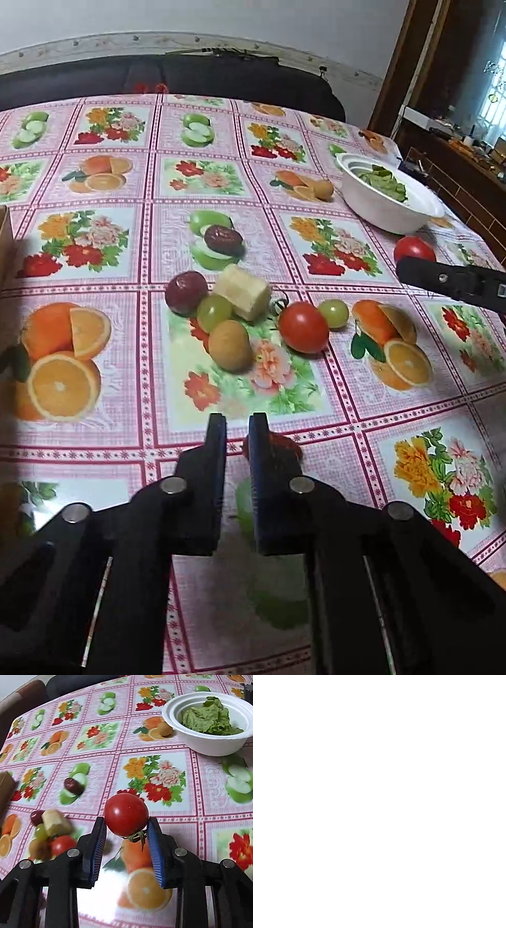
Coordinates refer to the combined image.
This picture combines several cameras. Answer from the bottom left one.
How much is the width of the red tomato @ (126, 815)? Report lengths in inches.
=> 1.2 in
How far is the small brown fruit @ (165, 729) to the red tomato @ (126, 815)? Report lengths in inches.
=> 7.9 in
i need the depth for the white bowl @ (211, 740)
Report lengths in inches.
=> 6.6 in
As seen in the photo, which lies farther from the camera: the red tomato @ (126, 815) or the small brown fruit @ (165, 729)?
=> The small brown fruit
